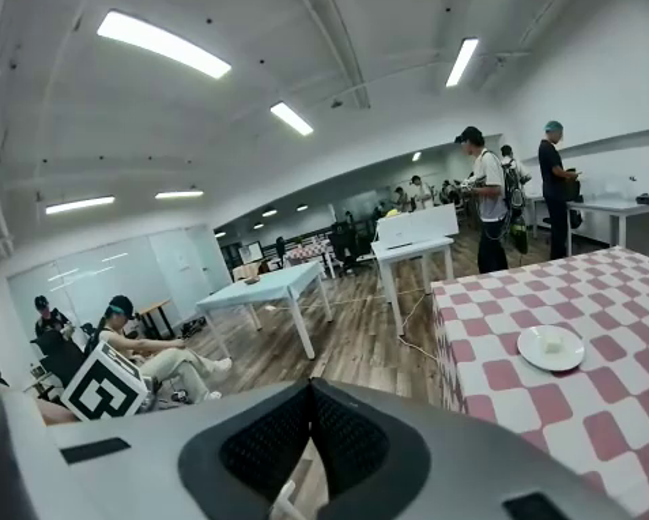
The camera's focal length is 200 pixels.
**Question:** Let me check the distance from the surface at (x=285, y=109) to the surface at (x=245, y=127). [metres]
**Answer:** The 3D distance between the surface at (x=285, y=109) and the surface at (x=245, y=127) comes to 1.87m.

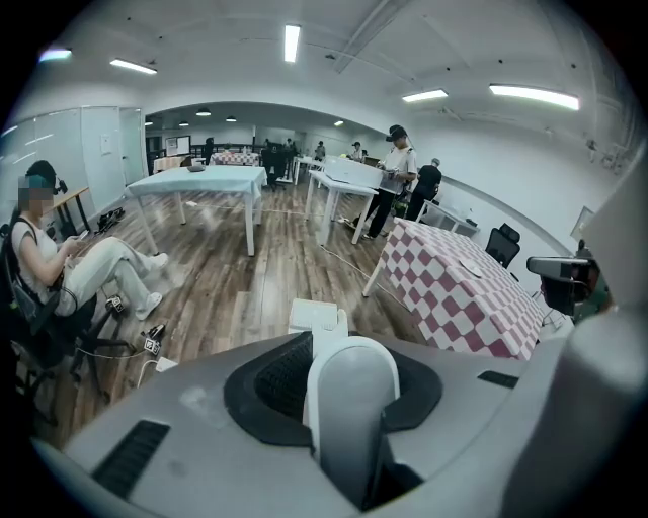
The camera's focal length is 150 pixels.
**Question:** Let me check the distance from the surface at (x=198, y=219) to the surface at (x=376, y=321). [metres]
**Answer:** The 3D distance between the surface at (x=198, y=219) and the surface at (x=376, y=321) comes to 2.57m.

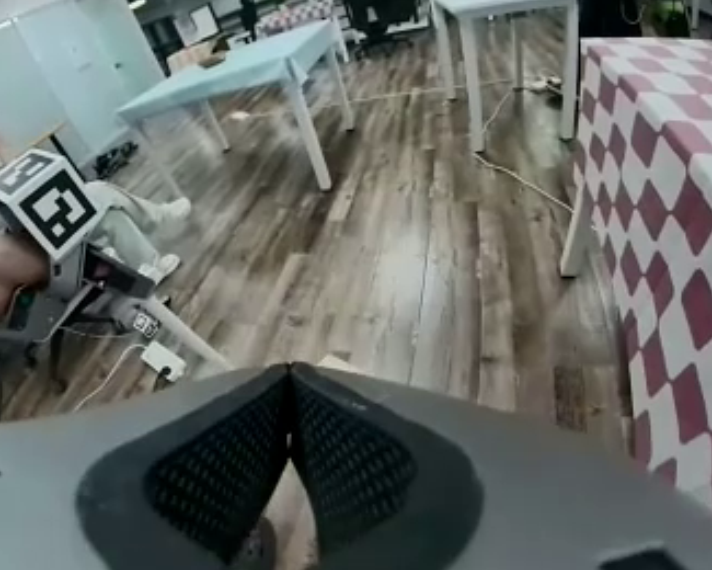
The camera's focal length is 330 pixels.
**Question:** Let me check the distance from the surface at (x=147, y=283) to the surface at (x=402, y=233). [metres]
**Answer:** The 3D distance between the surface at (x=147, y=283) and the surface at (x=402, y=233) comes to 1.20m.

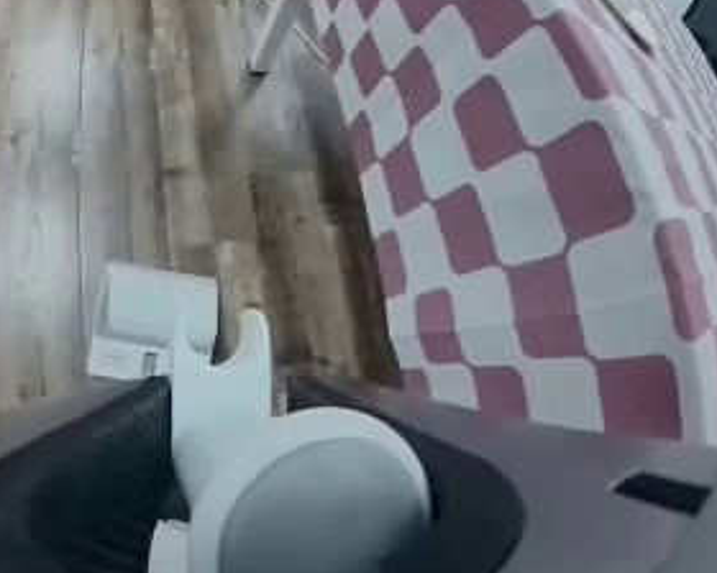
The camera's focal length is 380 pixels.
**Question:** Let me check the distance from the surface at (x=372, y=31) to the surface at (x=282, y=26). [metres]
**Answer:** The 3D distance between the surface at (x=372, y=31) and the surface at (x=282, y=26) comes to 0.49m.

